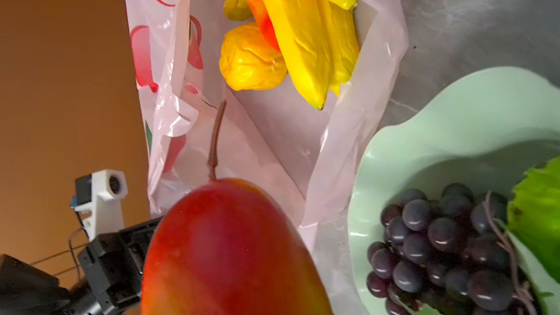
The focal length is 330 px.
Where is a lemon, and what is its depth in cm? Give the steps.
Position in the image: (251, 59)
Edges: (226, 35), (271, 88)
Apparent size = √((271 - 226)² + (88 - 35)²) = 70 px
Actual size ≈ 7.1 cm
Depth = focal length · actual size / apparent size = 330 · 7.1 / 70 = 33.5 cm
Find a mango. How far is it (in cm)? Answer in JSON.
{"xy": [240, 314], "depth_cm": 7.1}
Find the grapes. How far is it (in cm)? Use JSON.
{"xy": [447, 243], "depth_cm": 18.1}
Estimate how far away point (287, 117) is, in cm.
40.0
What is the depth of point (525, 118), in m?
0.17
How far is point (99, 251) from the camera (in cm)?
32.4
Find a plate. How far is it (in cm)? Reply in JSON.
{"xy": [478, 117], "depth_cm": 17.7}
